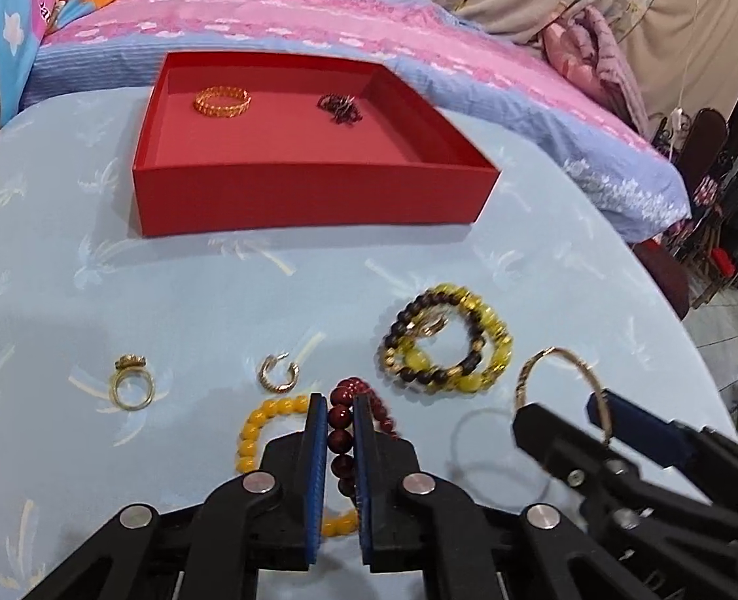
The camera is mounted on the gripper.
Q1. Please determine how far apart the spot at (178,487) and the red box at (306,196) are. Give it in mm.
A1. approximately 170 millimetres

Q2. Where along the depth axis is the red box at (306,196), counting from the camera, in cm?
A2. approximately 22.9 centimetres

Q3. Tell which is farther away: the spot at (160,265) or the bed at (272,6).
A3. the bed at (272,6)

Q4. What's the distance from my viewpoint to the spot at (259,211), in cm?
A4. approximately 22.6 centimetres

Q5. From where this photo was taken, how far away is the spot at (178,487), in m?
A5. approximately 0.135 metres

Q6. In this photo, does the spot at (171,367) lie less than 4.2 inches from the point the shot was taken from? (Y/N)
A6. N

